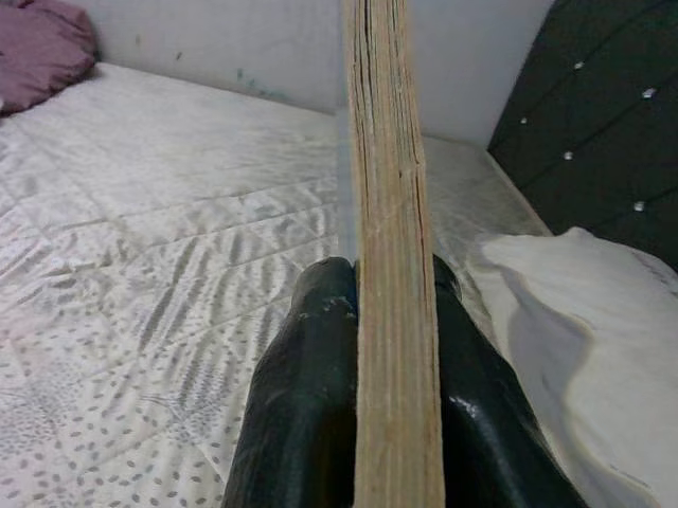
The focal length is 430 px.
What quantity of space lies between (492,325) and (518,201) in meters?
0.560

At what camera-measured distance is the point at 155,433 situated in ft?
1.428

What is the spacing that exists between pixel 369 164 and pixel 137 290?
0.588 m

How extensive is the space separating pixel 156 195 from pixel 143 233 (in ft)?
0.395

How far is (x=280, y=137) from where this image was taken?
1.121 metres

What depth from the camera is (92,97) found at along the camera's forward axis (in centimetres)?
105.5

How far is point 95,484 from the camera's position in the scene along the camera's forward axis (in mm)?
387

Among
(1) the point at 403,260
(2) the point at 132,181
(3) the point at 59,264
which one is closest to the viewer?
(1) the point at 403,260

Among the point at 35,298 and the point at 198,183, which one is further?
the point at 198,183

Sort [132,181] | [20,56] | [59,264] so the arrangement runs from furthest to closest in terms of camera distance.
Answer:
[20,56]
[132,181]
[59,264]

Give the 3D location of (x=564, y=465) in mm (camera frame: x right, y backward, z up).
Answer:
(249, -478, -237)

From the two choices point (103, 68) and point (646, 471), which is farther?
point (103, 68)

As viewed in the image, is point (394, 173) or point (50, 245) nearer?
point (394, 173)

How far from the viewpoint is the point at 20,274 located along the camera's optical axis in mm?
563

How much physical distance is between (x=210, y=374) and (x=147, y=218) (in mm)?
340

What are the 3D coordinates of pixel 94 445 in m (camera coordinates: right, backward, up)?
(-0.237, -0.413, -0.185)

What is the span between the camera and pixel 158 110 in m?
1.081

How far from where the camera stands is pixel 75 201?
0.714m

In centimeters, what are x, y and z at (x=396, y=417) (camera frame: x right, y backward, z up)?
(0.8, -6.4, -2.4)

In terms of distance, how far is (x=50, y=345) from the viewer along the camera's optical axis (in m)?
0.488

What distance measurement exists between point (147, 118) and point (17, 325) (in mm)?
676

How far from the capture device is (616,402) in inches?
17.91
